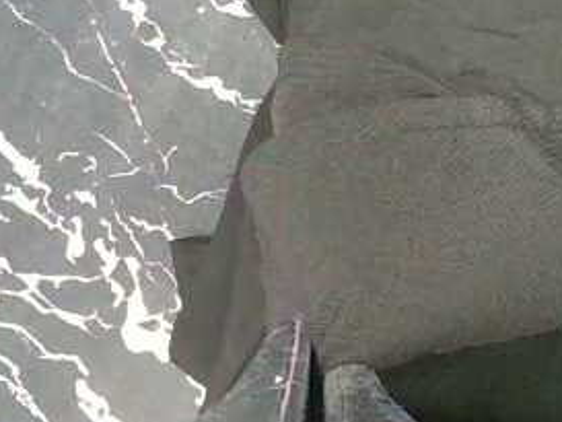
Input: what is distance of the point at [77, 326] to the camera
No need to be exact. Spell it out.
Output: Seventeen inches.
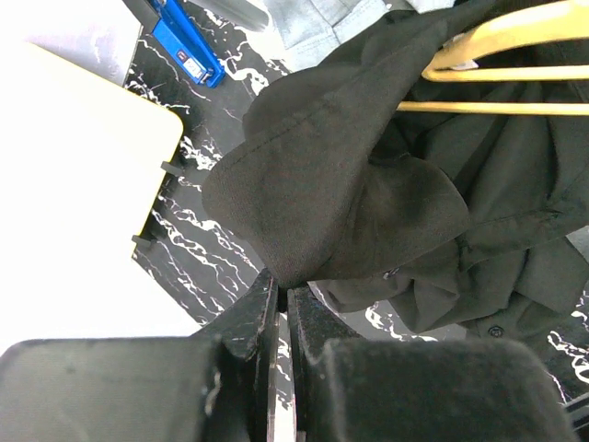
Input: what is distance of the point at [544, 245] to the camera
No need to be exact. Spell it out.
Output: Twelve inches.
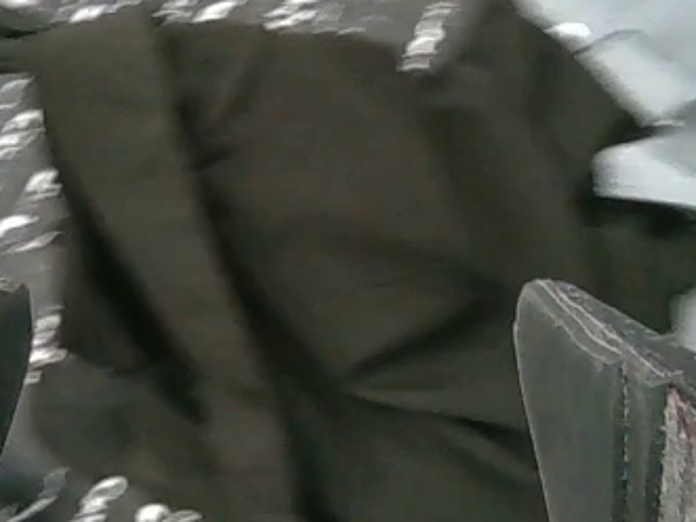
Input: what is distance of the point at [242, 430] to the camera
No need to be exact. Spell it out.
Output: Twelve inches.
